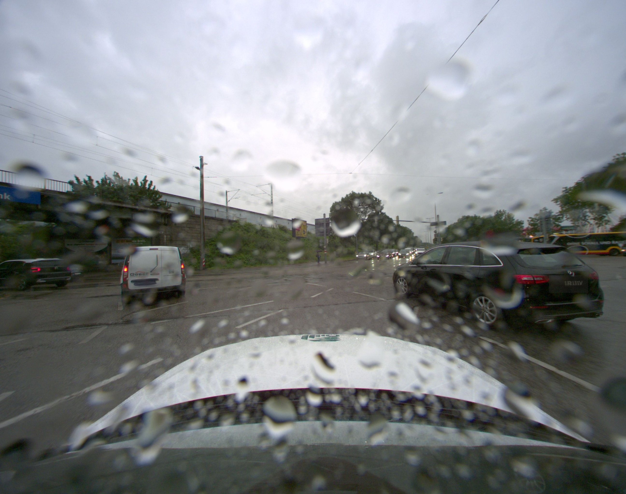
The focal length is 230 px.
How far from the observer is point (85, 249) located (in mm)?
23341

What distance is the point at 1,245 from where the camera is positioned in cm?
2456

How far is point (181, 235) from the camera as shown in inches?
1048

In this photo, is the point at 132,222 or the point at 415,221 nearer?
the point at 132,222

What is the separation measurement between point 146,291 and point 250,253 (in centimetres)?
2167

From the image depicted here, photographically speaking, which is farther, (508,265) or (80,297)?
(80,297)

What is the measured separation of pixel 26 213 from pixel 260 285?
2379cm

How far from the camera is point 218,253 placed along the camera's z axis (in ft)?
89.7

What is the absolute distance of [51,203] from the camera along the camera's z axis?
18.0m

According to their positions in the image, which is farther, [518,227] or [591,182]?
[518,227]

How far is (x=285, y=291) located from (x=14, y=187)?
72.9 feet

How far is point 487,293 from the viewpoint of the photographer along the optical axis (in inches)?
168

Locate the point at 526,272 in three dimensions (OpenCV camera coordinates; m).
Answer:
(3.19, 0.40, 3.57)

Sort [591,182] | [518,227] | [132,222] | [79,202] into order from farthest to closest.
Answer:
1. [518,227]
2. [591,182]
3. [132,222]
4. [79,202]

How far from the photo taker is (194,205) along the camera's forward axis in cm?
5808

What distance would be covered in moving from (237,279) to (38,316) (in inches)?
296

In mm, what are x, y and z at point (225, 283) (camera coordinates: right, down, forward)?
(-4445, 1815, 11349)

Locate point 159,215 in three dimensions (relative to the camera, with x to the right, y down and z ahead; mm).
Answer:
(-17169, -3233, 25439)

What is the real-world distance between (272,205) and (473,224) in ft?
142

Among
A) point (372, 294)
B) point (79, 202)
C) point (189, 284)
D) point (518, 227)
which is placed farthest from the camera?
point (518, 227)

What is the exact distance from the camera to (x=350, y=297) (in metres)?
6.97

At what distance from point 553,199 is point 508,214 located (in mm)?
8179

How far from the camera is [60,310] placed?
686 cm
